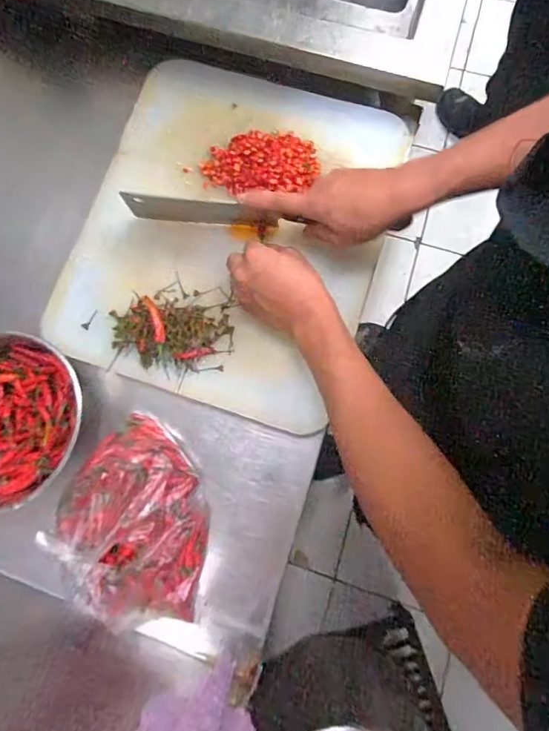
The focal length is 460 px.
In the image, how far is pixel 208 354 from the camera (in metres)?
0.523

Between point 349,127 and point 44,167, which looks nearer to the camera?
point 349,127

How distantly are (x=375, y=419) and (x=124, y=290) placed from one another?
32.7cm

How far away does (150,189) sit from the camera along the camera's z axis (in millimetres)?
539

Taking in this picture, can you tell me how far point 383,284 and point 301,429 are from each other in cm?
112.4

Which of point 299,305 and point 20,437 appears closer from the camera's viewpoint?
point 299,305

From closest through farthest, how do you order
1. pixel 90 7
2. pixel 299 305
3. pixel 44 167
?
pixel 299 305
pixel 90 7
pixel 44 167

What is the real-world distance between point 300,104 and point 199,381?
35.3cm

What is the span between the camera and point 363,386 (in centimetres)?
39.3

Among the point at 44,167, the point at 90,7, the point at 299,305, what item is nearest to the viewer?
the point at 299,305

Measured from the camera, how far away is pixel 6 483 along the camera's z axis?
53.4cm

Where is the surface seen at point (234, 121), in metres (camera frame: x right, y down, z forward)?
(-0.051, -0.305, 0.526)

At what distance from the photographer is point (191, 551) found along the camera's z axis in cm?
53.3

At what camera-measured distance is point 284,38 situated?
0.468 metres

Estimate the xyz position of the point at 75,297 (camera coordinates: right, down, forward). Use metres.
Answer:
(-0.228, -0.082, 0.535)

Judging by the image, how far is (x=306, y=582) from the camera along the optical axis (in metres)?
1.305

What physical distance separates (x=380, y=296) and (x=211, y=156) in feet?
3.621

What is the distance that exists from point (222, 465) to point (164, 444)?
0.224ft

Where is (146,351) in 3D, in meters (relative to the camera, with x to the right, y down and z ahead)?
(-0.139, -0.021, 0.524)

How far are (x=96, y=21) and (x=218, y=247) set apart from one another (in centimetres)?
33.4

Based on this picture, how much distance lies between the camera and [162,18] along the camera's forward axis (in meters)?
0.482

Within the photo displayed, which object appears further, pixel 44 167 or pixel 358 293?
pixel 44 167

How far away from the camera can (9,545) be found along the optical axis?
0.572m
